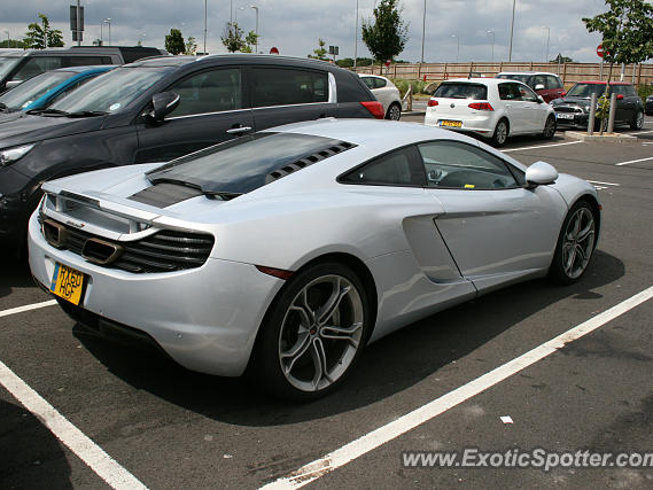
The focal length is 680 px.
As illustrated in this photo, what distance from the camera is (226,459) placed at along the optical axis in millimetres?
2860

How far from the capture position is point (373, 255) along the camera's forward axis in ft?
11.3

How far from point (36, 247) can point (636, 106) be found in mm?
21539

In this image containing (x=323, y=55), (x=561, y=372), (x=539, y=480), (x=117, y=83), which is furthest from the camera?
(x=323, y=55)

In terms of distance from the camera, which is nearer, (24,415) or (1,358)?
(24,415)

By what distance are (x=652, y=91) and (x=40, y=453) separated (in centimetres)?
3663

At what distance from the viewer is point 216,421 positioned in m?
3.18

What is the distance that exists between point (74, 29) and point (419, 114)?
12520 millimetres

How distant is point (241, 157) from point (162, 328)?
1344 mm

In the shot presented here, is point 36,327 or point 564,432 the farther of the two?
point 36,327

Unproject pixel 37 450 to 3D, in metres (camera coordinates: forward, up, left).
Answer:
(2.88, -0.88, 1.24)

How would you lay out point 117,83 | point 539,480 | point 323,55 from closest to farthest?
point 539,480 < point 117,83 < point 323,55

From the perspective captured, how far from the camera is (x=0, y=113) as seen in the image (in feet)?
23.1

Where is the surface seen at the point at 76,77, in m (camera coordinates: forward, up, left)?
(7.55, 1.89, 2.82)

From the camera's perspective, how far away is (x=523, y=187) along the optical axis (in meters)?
4.76

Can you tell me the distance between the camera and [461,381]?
12.1 feet

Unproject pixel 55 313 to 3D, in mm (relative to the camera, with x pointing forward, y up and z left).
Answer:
(4557, -468, 1842)

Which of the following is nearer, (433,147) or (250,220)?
(250,220)

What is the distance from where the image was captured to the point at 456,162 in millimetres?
4423

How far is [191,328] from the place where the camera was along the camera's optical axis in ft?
9.50

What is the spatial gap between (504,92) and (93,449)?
1457 centimetres

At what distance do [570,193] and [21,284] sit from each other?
4.28m

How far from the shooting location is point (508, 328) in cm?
445
